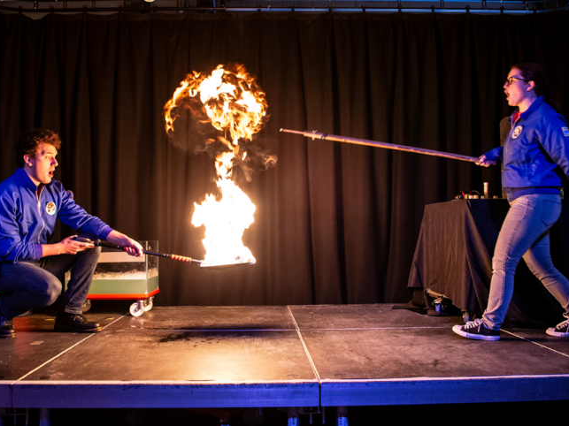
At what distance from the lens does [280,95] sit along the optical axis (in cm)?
458

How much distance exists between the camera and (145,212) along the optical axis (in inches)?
179

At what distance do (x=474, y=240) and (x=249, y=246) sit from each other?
2316 mm

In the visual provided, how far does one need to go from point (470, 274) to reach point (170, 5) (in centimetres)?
444

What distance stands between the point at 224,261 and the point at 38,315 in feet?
6.76

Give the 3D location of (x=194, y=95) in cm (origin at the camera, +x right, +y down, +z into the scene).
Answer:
(-96, -126, 437)

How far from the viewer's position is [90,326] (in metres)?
3.07

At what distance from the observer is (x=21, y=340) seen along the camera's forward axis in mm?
2833

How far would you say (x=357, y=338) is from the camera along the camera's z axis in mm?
2836

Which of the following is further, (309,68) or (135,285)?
(309,68)

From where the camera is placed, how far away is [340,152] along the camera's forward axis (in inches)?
181

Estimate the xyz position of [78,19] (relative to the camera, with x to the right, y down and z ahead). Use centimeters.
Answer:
(-229, -215, 458)

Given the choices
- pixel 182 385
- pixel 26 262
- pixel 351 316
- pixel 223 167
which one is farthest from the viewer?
pixel 223 167

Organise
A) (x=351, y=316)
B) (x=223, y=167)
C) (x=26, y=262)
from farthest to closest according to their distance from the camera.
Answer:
(x=223, y=167) → (x=351, y=316) → (x=26, y=262)

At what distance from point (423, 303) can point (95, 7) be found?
15.7 feet

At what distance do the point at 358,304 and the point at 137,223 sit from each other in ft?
8.44

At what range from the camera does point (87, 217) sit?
11.1 feet

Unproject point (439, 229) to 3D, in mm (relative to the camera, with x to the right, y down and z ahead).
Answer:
(1380, 146, 3626)

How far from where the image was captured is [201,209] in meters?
4.37

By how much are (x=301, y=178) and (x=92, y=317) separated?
8.12ft

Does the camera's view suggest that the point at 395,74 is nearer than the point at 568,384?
No

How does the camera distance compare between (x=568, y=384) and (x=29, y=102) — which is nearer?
(x=568, y=384)

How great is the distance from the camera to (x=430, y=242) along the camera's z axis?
12.5 feet
